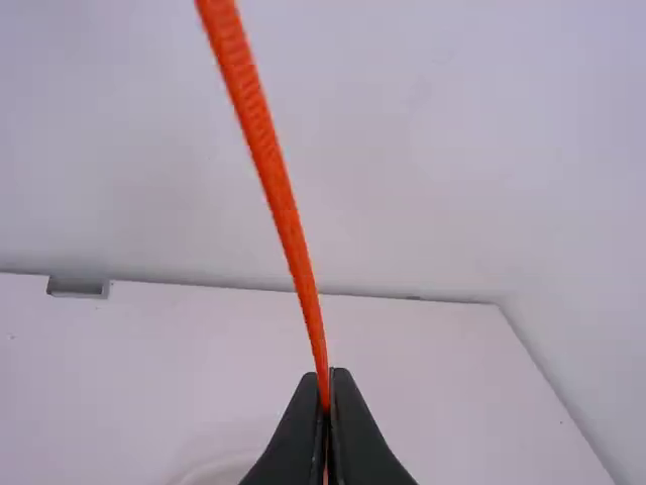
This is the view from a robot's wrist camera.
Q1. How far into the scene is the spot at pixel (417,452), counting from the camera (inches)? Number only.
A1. 20.8

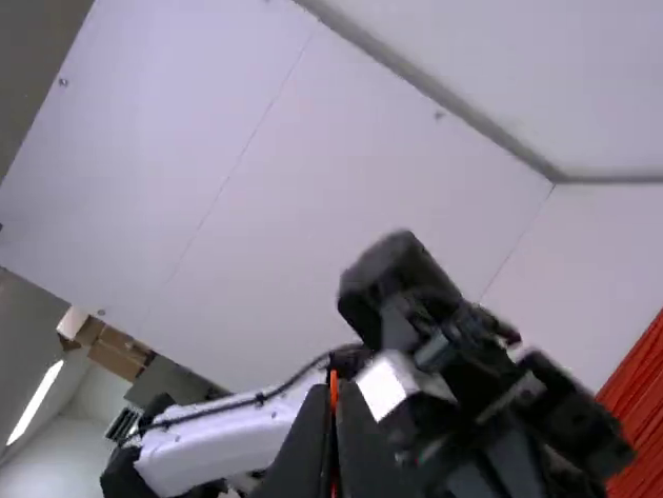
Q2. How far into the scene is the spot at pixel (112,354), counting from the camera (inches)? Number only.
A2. 101.4

